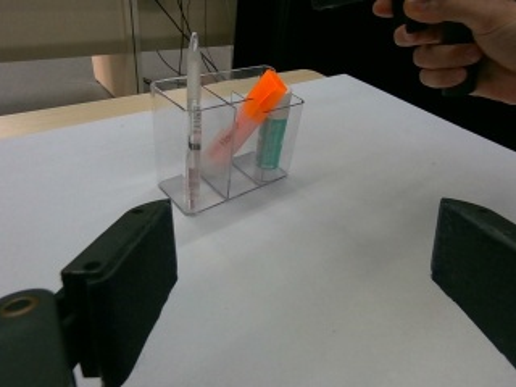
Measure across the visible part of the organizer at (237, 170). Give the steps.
Actual span ≈ 13.5 cm
Edges: (155, 150), (297, 130)
Apparent span = √((297 − 155)² + (150 − 130)²) = 143 px
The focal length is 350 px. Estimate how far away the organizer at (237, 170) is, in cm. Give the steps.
Depth = focal length × actual span ÷ apparent span = 350 × 13.5 ÷ 143 = 33.0 cm
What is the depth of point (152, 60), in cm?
214.2
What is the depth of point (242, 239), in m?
0.300
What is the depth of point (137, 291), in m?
0.074
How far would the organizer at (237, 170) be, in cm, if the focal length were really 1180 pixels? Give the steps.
Depth = focal length × actual span ÷ apparent span = 1180 × 13.5 ÷ 143 = 111.4 cm
